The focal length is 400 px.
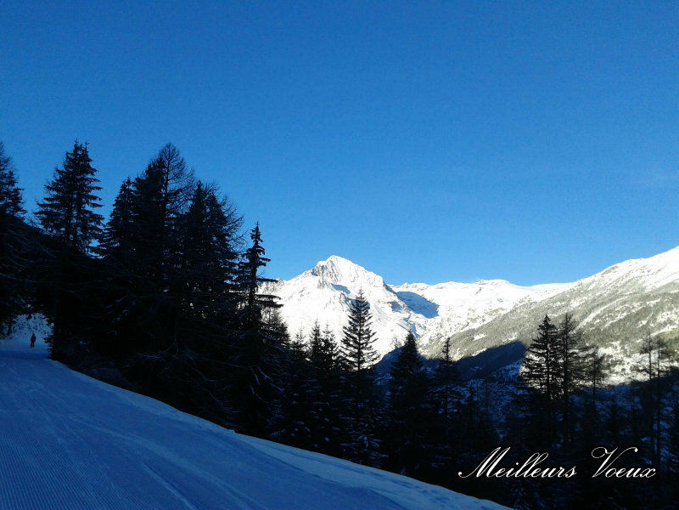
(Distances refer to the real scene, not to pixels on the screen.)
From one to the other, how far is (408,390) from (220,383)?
543 inches

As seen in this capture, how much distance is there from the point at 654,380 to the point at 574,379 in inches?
381

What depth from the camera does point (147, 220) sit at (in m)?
19.1

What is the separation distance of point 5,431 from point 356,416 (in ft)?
79.7

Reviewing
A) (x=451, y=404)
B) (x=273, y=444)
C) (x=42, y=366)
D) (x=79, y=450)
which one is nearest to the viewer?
(x=79, y=450)

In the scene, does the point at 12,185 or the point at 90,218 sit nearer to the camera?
the point at 90,218

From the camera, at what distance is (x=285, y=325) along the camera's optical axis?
40625mm

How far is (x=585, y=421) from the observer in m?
21.2

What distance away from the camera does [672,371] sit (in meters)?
34.2

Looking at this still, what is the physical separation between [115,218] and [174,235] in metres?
8.61

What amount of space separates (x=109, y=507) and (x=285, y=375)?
21.9 metres

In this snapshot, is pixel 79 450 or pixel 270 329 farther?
pixel 270 329

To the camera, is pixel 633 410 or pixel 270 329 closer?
pixel 270 329

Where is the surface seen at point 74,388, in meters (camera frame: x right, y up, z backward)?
(-6.40, -3.20, -9.71)

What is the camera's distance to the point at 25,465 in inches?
162

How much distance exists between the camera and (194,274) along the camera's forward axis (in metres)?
17.9

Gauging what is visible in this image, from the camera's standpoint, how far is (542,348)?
85.6 ft

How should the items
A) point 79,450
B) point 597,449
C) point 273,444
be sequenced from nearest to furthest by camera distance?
point 79,450 < point 273,444 < point 597,449

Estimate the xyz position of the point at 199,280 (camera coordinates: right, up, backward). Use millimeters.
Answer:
(-6610, -1185, -19062)

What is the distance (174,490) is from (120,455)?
1350 millimetres

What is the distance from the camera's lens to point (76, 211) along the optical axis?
22188 millimetres

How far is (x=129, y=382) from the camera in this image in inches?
617

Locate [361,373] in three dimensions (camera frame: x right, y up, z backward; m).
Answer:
(1.76, -9.61, -32.69)
